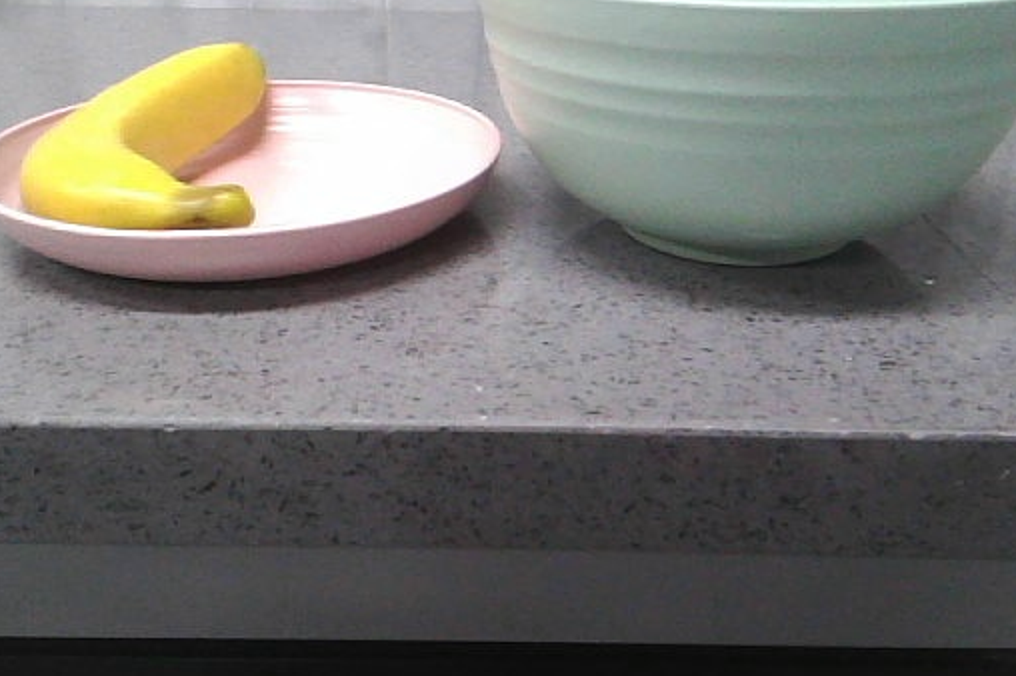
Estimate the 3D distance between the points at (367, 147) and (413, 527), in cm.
23.6
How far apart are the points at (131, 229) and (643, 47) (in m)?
0.160
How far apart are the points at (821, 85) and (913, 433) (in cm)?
9.4
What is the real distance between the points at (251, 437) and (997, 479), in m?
0.193
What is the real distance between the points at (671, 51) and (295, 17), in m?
0.640
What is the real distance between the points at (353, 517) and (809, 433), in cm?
12.1
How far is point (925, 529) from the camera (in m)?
0.260
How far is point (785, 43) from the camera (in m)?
0.257
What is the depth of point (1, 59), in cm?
85.6
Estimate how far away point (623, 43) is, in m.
0.273
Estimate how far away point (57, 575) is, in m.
0.297
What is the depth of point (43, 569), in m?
0.295
